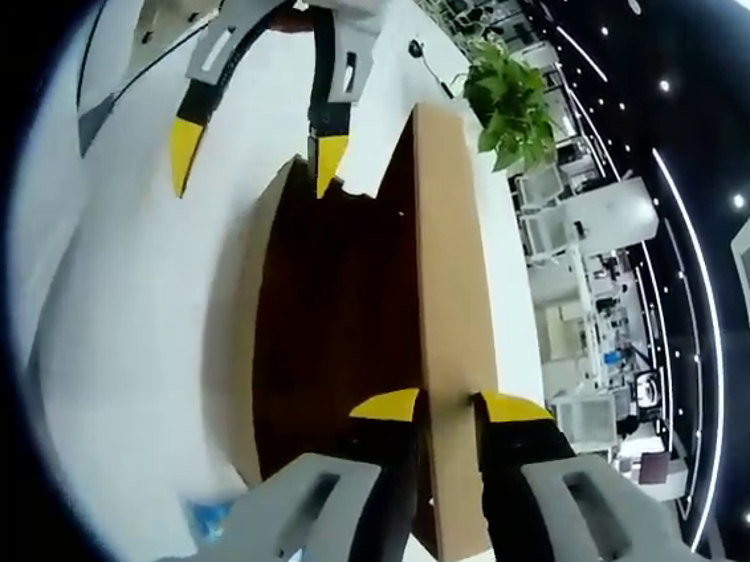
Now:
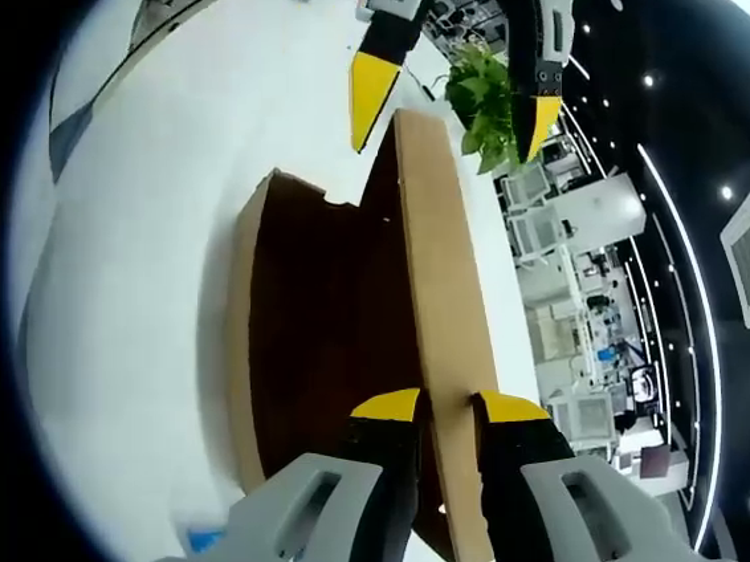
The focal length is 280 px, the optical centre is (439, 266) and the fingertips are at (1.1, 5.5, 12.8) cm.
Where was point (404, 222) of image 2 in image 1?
[416, 218]
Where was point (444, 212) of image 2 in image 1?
[456, 210]
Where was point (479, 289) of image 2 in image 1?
[485, 289]
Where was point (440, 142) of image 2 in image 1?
[457, 139]
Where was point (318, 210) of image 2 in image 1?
[335, 200]
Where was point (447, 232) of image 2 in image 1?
[457, 230]
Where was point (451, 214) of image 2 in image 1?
[462, 211]
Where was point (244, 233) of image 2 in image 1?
[260, 221]
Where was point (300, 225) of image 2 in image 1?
[316, 215]
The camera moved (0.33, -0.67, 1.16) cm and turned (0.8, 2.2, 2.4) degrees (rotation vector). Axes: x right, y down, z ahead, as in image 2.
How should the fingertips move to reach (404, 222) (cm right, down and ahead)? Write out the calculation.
Match in image 1: (416, 218)
Lens distortion: small
Corrected for the turn = (416, 218) rotated by (-0.8, -2.2, -2.4) degrees = (403, 223)
Parallax in x = 403 - 404 = -1 px, too small to triangulate
Depth ≈ 13.8 cm
Right of the camera = (x - centre x) * depth / focal length = (404 - 439) * 13.8 / 280 = -1.7 cm
Down from the camera = (y - centre y) * depth / focal length = (222 - 266) * 13.8 / 280 = -2.2 cm
From the fingertips = (right, down, depth) - fingertips = (-1.7, -2.2, 13.8) - (1.1, 5.5, 12.8) = (-2.8, -7.7, 1.0) cm
Between the fingers? no
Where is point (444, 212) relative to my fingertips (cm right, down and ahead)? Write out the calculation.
Match in image 1: (456, 210)
Lens distortion: small
Corrected for the turn = (456, 210) rotated by (-0.8, -2.2, -2.4) degrees = (443, 214)
Parallax in y = 214 - 212 = 2 px, too small to triangulate
Depth ≈ 15.0 cm
Right of the camera = (x - centre x) * depth / focal length = (444 - 439) * 15.0 / 280 = 0.3 cm
Down from the camera = (y - centre y) * depth / focal length = (212 - 266) * 15.0 / 280 = -2.9 cm
From the fingertips = (right, down, depth) - fingertips = (0.3, -2.9, 15.0) - (1.1, 5.5, 12.8) = (-0.8, -8.4, 2.2) cm
Between the fingers? no
